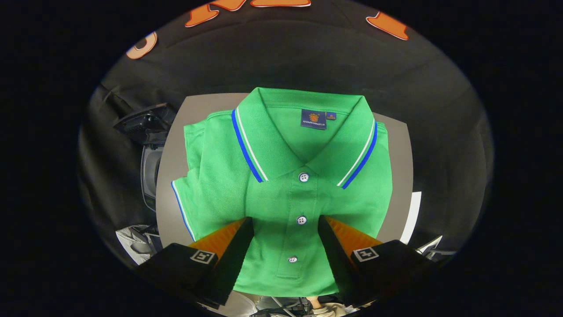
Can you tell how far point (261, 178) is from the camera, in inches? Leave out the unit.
6.1
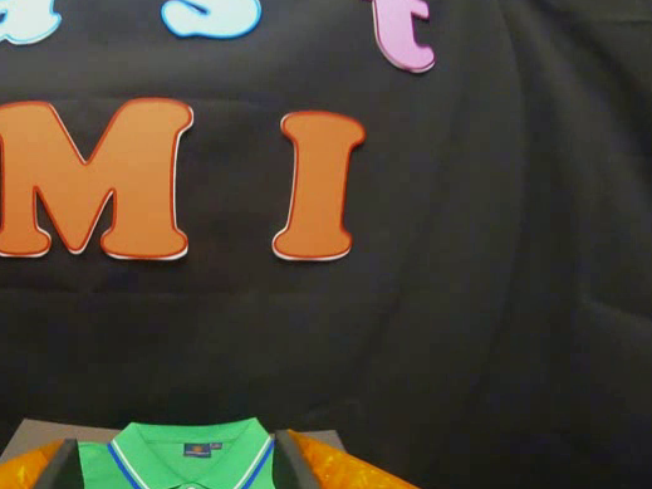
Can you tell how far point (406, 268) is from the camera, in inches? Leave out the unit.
35.3
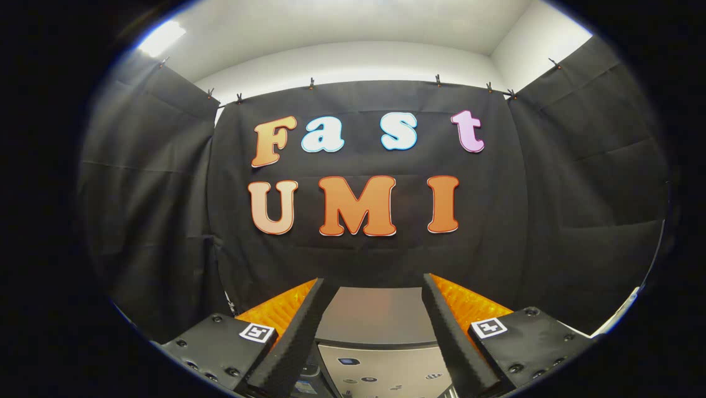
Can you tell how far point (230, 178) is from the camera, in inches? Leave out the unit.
44.2
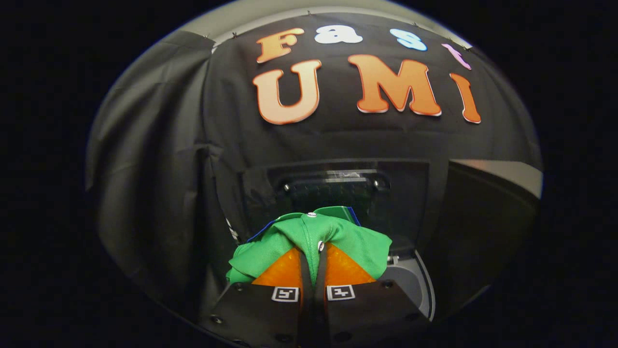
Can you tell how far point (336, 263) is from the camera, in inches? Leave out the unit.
3.8
